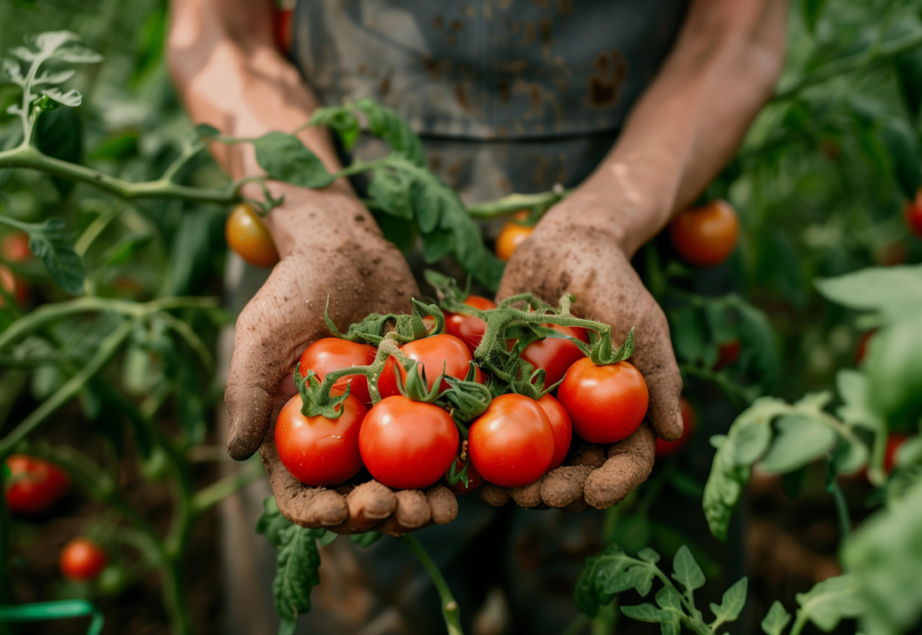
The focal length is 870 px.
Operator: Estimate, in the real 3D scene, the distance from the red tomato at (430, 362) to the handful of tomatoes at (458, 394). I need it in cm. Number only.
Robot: 2.7
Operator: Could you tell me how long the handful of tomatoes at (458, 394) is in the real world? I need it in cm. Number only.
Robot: 22.3
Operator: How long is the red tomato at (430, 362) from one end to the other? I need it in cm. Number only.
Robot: 5.9
